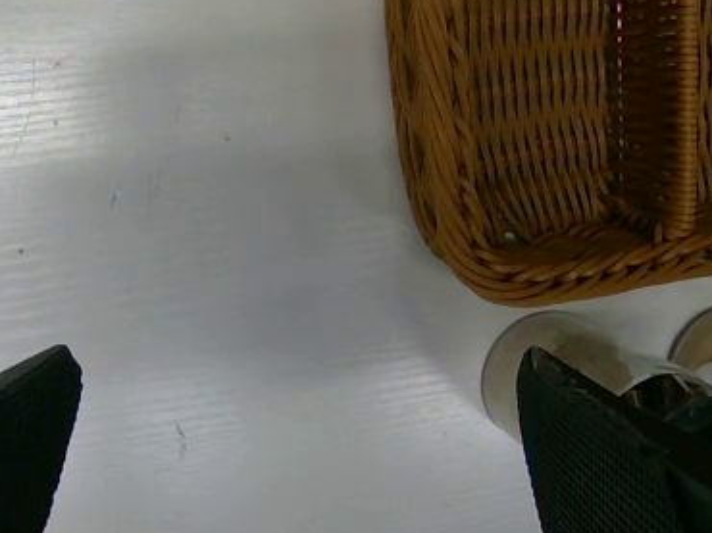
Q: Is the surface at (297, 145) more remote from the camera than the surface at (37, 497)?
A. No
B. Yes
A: B
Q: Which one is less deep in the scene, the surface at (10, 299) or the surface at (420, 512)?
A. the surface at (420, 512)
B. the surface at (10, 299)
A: B
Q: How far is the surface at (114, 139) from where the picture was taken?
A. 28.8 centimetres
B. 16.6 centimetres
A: A
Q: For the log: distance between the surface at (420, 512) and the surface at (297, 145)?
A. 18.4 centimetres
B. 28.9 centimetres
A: A
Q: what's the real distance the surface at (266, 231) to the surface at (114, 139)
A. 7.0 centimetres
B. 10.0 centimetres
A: A
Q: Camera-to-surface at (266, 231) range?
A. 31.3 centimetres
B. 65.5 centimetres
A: A
